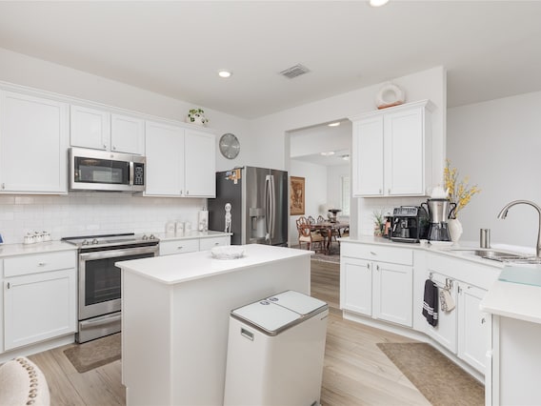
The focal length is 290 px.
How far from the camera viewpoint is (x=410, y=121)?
124 inches

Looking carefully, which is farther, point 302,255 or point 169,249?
point 169,249

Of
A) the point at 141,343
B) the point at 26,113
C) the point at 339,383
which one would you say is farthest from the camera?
the point at 26,113

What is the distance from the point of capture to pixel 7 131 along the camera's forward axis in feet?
8.09

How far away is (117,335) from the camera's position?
2.85 m

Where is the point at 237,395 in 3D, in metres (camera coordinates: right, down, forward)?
(-0.18, 1.05, 1.59)

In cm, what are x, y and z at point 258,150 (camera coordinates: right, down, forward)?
(-22, -95, 525)

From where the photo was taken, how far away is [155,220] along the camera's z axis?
389 centimetres

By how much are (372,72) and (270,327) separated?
3.08 meters

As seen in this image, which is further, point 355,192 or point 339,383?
point 355,192

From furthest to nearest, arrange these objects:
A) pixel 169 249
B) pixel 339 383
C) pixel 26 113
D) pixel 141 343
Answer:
pixel 169 249, pixel 26 113, pixel 339 383, pixel 141 343

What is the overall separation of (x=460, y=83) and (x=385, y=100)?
1064 millimetres

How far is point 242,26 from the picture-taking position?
97.6 inches

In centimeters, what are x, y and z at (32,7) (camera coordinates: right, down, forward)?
(-181, -149, 215)

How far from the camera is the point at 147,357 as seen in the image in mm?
1651

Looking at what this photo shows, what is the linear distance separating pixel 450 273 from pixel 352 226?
4.34m

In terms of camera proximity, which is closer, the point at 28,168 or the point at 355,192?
the point at 28,168

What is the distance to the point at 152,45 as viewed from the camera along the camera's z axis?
2.72 meters

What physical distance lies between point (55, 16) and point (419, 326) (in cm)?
415

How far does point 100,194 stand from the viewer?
11.0 ft

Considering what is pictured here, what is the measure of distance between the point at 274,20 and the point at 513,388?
8.73 ft

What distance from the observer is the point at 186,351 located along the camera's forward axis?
1564 millimetres

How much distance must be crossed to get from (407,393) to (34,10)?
394 centimetres
